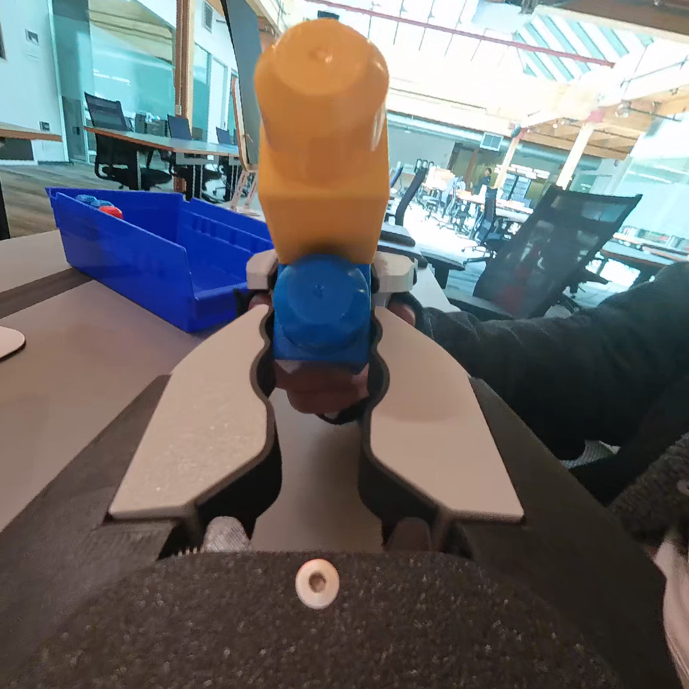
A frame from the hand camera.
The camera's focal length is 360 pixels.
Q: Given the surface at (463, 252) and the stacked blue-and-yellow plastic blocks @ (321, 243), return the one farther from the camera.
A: Probably the surface at (463, 252).
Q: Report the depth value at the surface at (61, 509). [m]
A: Somewhere near 0.059 metres.
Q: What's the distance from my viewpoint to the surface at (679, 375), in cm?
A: Roughly 31.6 centimetres from the viewpoint.
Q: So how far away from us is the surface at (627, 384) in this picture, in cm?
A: The depth is 33.3 centimetres.
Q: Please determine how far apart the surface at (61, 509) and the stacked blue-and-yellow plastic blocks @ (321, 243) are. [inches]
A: About 3.5 inches.
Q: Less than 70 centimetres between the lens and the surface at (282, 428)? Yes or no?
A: Yes.
